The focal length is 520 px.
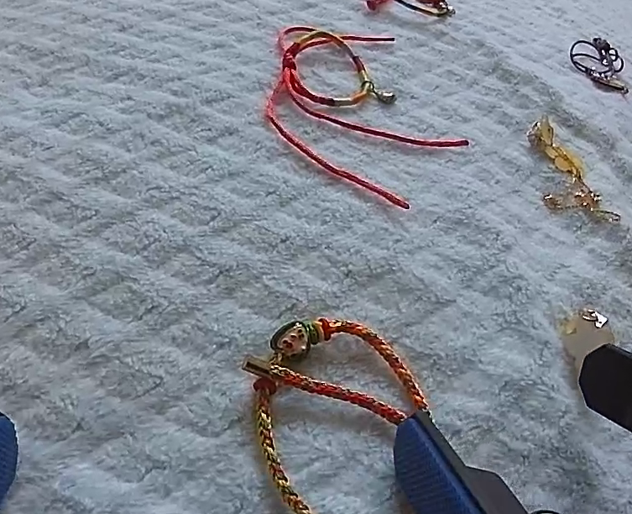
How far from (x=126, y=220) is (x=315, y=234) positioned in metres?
0.06

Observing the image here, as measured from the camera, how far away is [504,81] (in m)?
0.26

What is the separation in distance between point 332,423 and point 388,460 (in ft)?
0.06

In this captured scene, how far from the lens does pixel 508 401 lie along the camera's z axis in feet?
0.45

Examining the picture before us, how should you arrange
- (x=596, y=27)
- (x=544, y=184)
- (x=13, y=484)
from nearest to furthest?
(x=13, y=484), (x=544, y=184), (x=596, y=27)

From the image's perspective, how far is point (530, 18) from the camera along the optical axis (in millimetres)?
356

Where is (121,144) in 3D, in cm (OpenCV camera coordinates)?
(-6.6, -3.9, 16.6)

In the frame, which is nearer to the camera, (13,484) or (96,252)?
(13,484)

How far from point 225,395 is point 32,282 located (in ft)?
0.20

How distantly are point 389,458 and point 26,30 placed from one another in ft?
0.78

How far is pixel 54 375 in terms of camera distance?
0.11 meters

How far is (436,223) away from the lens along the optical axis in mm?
177

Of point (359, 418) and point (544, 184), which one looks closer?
point (359, 418)

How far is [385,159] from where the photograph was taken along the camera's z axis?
0.19 meters

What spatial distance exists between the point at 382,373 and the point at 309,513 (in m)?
0.04

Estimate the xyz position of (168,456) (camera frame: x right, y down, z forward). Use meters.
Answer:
(-0.033, 0.046, 0.108)

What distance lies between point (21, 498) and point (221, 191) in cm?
10.8

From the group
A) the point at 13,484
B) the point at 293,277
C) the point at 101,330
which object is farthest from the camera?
the point at 293,277

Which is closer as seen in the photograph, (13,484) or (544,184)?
(13,484)

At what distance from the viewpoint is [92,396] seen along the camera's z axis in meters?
0.11

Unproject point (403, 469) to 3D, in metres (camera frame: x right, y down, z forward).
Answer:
(0.022, 0.049, 0.112)

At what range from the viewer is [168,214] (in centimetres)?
15.1

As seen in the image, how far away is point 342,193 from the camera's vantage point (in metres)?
0.17
